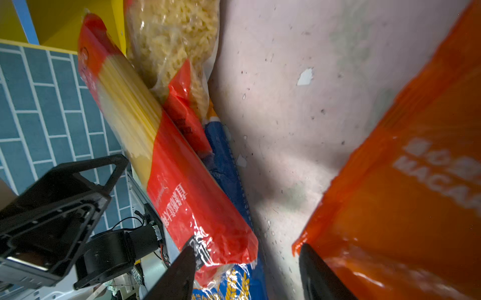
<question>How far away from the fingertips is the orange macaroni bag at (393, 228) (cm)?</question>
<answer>~8.6 centimeters</answer>
